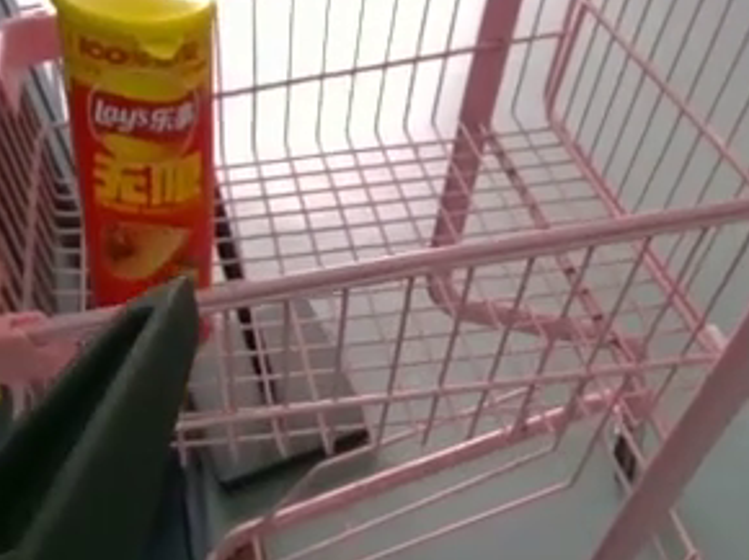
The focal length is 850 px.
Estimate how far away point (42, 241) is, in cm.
47.8
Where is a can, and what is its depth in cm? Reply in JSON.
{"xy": [133, 3], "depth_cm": 35.6}
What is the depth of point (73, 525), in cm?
8.4
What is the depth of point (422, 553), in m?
1.048
